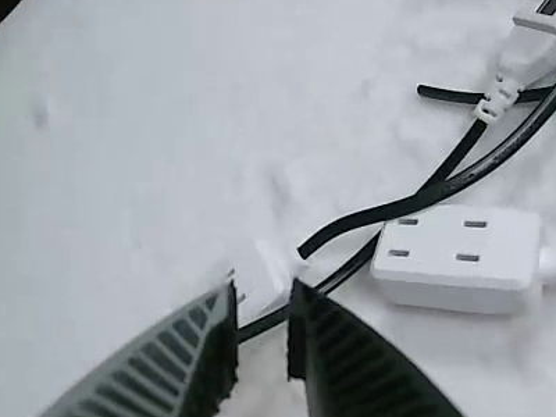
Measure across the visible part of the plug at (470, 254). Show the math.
Actual size ≈ 3.2 cm
Endpoints: (467, 312), (473, 207)
Size in pixels = √((473 - 467)² + (312 - 207)²) = 105 px
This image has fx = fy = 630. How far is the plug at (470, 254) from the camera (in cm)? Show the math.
Depth = focal length × actual size / size in pixels = 630 × 3.2 / 105 = 19.2 cm
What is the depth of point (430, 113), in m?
0.229
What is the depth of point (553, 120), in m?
0.204
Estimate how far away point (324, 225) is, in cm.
22.1
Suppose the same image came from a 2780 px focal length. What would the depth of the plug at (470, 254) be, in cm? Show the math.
Depth = focal length × actual size / size in pixels = 2780 × 3.2 / 105 = 84.7 cm
